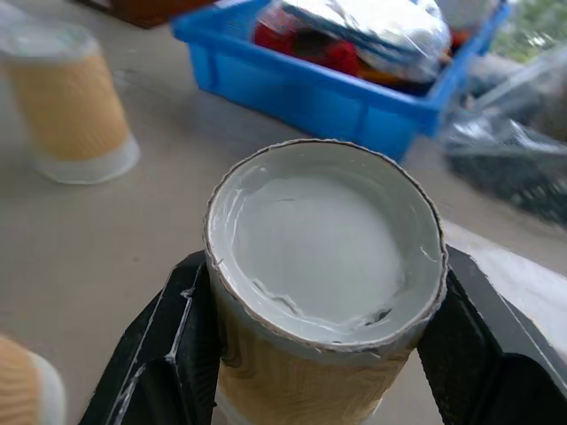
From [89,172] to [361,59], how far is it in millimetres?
232

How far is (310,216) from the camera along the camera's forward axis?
7.9cm

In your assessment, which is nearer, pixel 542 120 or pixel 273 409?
pixel 273 409

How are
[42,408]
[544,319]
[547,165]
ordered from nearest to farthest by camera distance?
[42,408], [544,319], [547,165]

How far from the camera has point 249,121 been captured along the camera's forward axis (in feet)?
1.042

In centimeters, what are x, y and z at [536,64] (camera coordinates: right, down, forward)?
(20.4, -11.7, 26.9)

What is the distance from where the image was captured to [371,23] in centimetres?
28.0

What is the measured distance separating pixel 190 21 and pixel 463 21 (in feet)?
0.894

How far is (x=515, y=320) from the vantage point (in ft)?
0.199

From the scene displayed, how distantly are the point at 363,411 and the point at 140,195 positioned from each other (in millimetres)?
208

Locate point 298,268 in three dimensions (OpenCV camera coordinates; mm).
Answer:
(4, 12, 73)

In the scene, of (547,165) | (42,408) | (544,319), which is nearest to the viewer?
(42,408)

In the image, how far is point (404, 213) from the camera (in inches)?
3.03

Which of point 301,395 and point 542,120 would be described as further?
point 542,120

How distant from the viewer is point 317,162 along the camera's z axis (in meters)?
0.085

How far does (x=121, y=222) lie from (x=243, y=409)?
0.168m

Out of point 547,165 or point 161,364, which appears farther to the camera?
point 547,165

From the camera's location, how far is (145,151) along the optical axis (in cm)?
27.6

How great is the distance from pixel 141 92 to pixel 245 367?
0.323 metres

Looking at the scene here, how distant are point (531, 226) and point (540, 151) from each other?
5.4 cm

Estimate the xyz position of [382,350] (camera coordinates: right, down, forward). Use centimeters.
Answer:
(1.8, 2.4, 6.1)

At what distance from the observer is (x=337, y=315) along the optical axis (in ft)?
0.220

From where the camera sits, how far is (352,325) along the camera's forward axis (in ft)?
0.213
